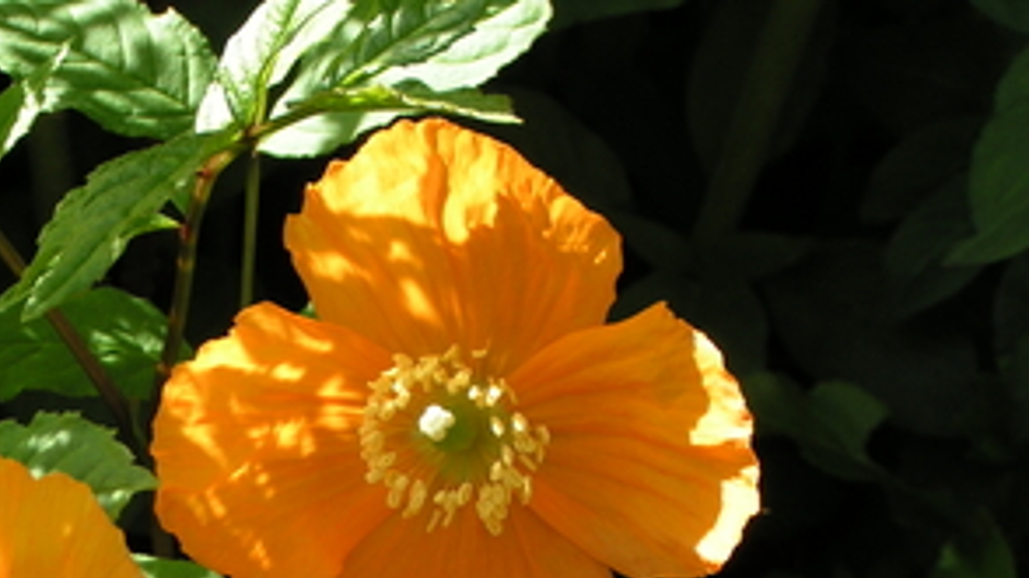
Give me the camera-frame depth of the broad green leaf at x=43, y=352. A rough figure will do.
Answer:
321 mm
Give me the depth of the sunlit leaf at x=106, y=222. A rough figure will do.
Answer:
272 mm
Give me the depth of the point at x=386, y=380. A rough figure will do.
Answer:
322 mm
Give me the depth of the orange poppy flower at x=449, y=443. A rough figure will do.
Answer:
323 mm
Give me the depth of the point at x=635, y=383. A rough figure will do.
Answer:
311 mm
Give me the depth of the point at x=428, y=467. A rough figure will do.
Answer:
332 mm
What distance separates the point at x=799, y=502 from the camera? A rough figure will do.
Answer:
405 mm
